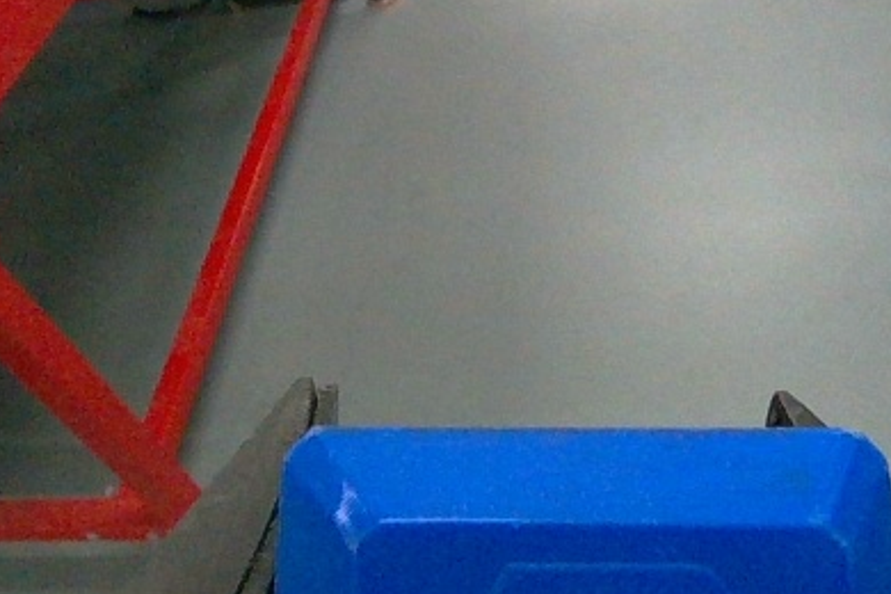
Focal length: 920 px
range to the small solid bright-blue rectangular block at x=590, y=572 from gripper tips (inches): 1.6
